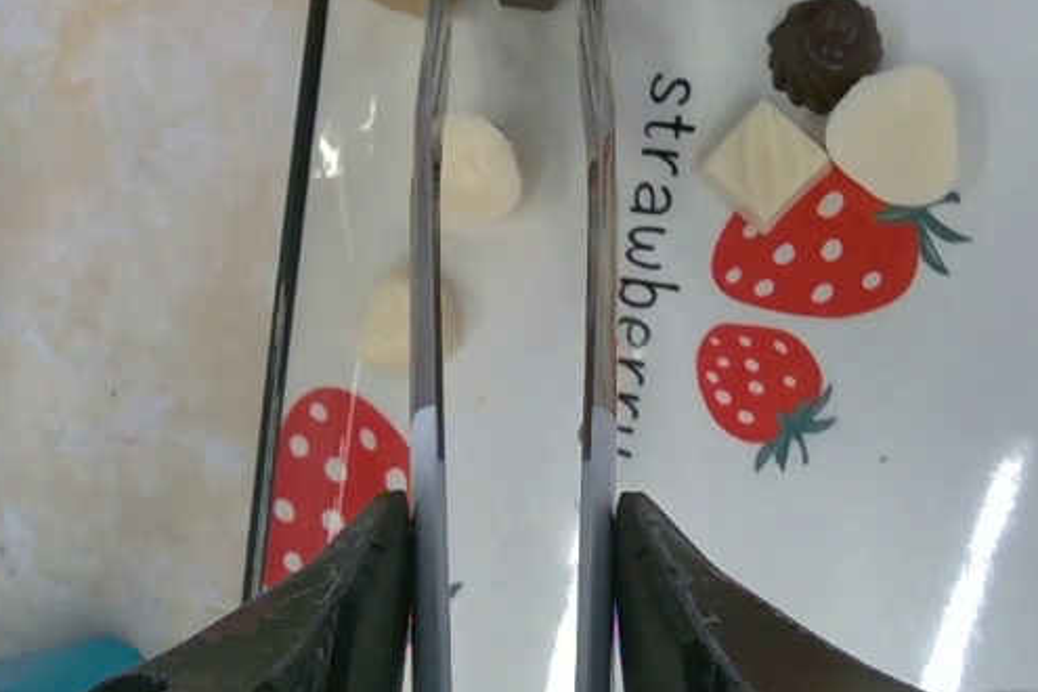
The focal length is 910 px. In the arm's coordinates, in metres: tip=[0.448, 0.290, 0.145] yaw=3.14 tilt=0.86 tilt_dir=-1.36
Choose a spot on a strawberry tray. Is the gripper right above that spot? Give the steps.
Strawberry tray: at (963, 416)
Going straight down, the gripper lands at: (622, 442)
Gap right in the image ≈ 0.091 m
Gap up in the image ≈ 0.009 m
Image right, in the arm's axes = (cos(yaw), sin(yaw)) = (cos(3.14), sin(3.14)) = (-1.000, 0.002)
Image up, in the arm's axes = (-sin(yaw), cos(yaw)) = (-0.002, -1.000)
Move = gap right * image right + gap up * image up = 0.091 * (-1.000, 0.002) + 0.009 * (-0.002, -1.000) = (-0.091, -0.009) m
New position = tip + move = (0.448, 0.290) + (-0.091, -0.009) = (0.357, 0.281) m
Length of the move = sqrt((-0.091)^2 + (-0.009)^2) = 0.091 m
Lined up (within 0.02 m)? 0.091 >= 0.02, so no
